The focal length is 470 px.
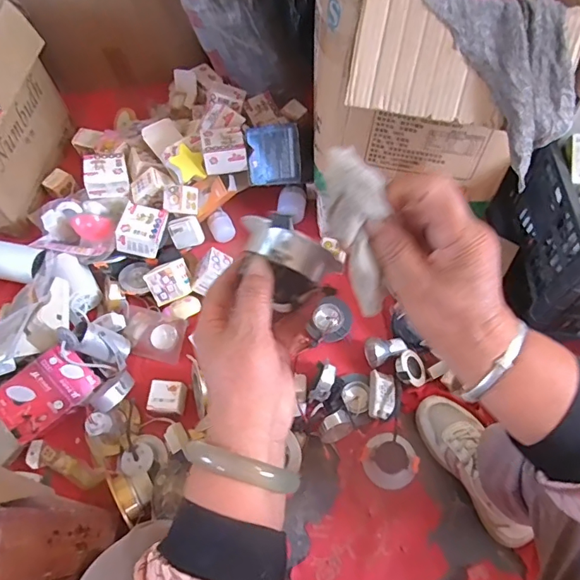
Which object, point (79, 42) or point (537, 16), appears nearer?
point (537, 16)

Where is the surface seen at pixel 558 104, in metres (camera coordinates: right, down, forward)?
(0.355, -0.246, 0.617)

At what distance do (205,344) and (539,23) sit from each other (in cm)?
59.1

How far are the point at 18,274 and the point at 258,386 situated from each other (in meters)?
0.823

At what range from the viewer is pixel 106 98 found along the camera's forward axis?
1.295 metres

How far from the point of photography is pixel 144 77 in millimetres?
1239

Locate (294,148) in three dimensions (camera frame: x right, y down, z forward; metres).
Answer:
(0.009, -0.273, 0.897)

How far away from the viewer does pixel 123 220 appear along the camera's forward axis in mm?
887

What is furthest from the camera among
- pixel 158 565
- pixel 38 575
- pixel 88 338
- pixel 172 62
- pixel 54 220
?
pixel 172 62

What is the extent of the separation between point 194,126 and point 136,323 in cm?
46.6

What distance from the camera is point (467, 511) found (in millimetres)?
743

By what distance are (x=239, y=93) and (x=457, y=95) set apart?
578 mm

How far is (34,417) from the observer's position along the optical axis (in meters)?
0.789

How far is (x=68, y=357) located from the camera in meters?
0.812

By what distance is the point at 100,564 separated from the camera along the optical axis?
0.341 meters

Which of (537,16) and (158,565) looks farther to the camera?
(537,16)

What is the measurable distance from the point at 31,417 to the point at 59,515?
280 mm

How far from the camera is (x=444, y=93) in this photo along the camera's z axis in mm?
633

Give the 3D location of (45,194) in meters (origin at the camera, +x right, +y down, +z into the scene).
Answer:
(-0.563, -0.221, 1.074)

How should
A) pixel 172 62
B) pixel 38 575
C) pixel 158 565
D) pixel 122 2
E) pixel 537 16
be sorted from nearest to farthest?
pixel 158 565, pixel 38 575, pixel 537 16, pixel 122 2, pixel 172 62

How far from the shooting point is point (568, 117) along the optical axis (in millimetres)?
622

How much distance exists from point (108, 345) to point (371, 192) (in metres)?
0.685

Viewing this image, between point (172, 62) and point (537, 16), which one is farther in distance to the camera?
point (172, 62)
